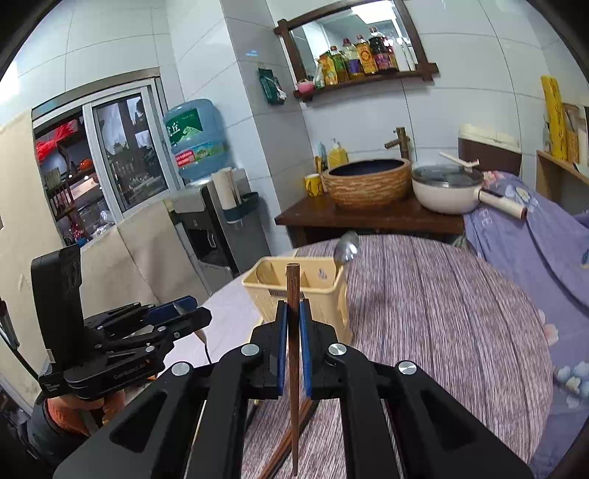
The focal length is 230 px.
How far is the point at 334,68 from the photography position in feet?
2.714

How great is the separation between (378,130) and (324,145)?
33.0cm

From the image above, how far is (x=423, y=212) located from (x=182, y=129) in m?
1.051

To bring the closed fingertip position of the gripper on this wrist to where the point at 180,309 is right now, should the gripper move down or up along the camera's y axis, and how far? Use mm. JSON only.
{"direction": "down", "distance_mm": 25}

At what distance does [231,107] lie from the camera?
0.898m

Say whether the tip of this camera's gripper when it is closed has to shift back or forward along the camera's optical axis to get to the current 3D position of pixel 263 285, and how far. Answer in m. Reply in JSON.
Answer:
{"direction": "forward", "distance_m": 0.179}

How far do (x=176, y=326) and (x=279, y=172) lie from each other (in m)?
0.994

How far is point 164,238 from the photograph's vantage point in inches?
42.42

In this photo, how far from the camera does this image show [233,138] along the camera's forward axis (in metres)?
0.998

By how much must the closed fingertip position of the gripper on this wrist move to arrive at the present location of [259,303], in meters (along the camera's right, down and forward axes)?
(-0.054, 0.046, 0.204)

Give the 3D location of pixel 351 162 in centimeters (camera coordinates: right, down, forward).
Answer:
(28.2, -42.8, 104.7)

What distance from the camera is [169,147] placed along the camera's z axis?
3.446 ft

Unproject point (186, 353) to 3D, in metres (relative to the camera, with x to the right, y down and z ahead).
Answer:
(-0.238, 0.230, 0.417)

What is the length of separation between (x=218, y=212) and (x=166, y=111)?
0.731 meters

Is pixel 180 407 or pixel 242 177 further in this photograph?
pixel 242 177

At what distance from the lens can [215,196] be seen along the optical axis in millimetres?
946

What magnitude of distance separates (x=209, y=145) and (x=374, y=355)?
1.021 metres

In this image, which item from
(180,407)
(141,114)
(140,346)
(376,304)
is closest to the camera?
(180,407)

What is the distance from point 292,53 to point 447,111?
879 mm

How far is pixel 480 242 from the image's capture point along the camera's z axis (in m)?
0.534

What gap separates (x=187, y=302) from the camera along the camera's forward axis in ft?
0.682

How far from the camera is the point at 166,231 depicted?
42.74 inches

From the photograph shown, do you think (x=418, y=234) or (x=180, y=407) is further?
(x=418, y=234)

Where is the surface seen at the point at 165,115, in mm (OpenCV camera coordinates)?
(-607, -624, 806)

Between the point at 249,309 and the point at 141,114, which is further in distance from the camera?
the point at 141,114

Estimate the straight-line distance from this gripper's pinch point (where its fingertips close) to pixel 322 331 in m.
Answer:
0.039

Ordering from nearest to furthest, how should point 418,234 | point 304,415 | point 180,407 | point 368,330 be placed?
point 180,407 → point 304,415 → point 368,330 → point 418,234
